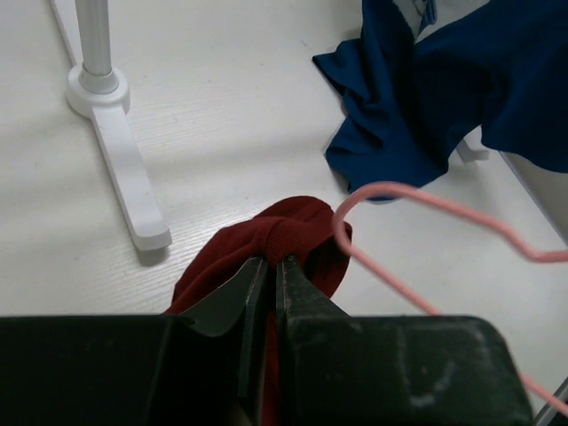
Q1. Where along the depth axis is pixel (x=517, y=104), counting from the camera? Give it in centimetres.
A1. 40.1 cm

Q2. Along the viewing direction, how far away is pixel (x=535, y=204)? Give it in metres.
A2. 0.573 m

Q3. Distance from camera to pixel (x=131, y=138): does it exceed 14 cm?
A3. yes

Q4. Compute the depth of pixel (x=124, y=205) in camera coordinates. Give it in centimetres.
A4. 31.4 cm

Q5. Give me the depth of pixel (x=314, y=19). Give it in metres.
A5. 0.565 m

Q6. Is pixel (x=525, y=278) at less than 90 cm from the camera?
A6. yes

